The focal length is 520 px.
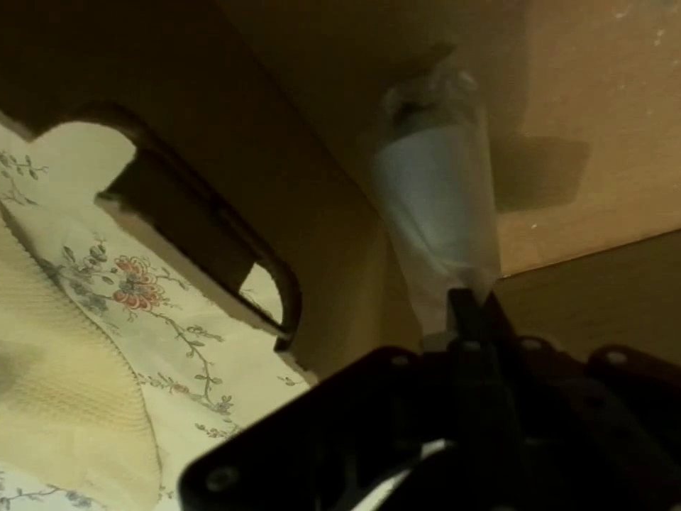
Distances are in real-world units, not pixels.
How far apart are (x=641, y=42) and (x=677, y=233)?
0.092 metres

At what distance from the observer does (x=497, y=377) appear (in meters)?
0.106

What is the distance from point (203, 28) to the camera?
0.640ft

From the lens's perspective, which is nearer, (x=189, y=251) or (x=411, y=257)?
(x=189, y=251)

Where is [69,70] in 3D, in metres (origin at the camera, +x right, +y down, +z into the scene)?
(-0.071, -0.049, 0.144)

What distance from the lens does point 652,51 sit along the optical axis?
6.85 inches

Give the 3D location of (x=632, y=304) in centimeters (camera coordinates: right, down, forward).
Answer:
(12.4, 2.1, 21.2)

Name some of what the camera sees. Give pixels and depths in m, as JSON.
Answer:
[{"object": "cream towel", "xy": [52, 377], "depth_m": 0.391}, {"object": "bed", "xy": [165, 336], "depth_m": 0.358}, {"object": "cardboard box", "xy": [655, 106], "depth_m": 0.187}]

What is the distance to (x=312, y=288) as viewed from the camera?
0.192 m

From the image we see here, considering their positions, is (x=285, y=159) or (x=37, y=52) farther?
(x=285, y=159)

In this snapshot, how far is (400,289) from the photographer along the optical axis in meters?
0.241

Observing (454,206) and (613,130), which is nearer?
(454,206)

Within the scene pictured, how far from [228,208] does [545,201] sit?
138 mm

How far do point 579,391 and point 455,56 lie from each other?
139mm

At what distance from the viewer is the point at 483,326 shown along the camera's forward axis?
137 millimetres

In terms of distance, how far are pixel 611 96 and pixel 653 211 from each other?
6.1 cm

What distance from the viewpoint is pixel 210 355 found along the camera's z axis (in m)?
0.364

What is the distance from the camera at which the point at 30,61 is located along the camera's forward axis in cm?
13.6
